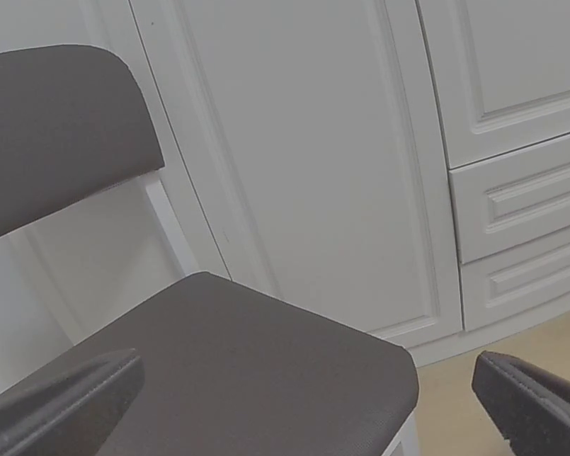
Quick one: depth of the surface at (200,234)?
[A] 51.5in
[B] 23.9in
[B] 23.9in
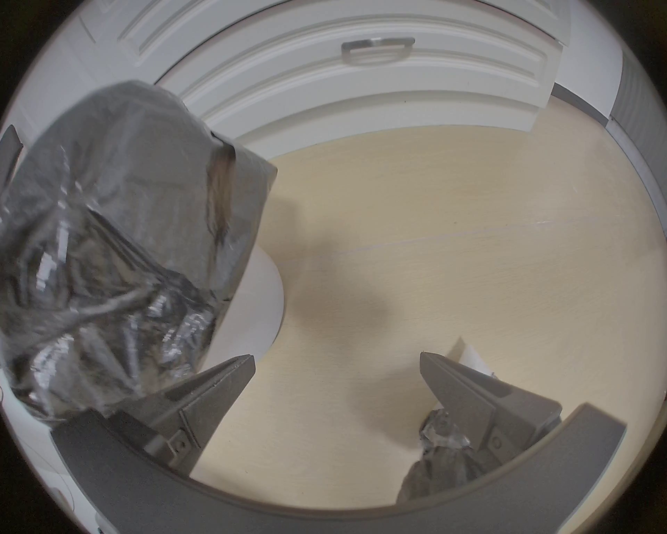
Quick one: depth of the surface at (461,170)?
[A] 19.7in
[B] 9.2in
[B] 9.2in
